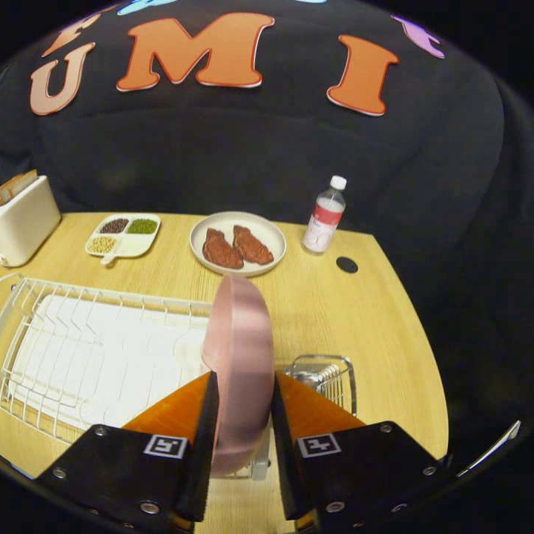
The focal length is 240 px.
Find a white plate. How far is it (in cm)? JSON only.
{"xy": [238, 219], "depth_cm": 52.1}
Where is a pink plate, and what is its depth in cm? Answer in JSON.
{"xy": [238, 348], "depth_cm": 11.4}
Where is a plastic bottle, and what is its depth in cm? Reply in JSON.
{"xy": [325, 216], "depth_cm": 41.5}
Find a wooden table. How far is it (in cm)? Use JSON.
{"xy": [368, 326], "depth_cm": 37.0}
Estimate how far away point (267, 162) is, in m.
0.49
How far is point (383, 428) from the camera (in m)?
0.06
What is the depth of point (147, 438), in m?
0.06
